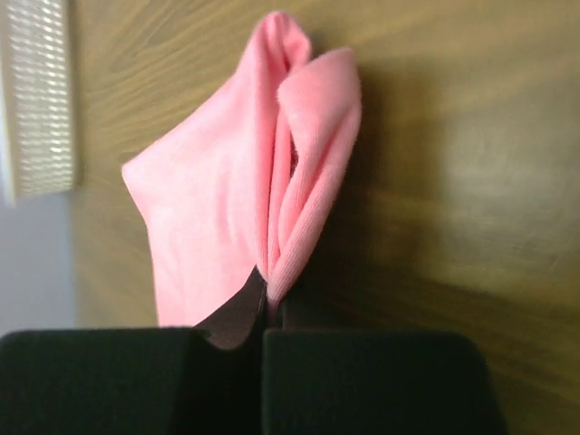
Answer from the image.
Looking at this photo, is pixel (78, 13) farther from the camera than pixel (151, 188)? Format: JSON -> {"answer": true}
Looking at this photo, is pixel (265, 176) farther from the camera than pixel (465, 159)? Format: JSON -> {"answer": true}
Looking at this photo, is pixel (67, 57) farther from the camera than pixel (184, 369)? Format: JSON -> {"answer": true}
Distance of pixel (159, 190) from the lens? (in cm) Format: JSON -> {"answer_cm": 23.8}
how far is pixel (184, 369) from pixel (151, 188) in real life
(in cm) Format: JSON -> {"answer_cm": 23.0}
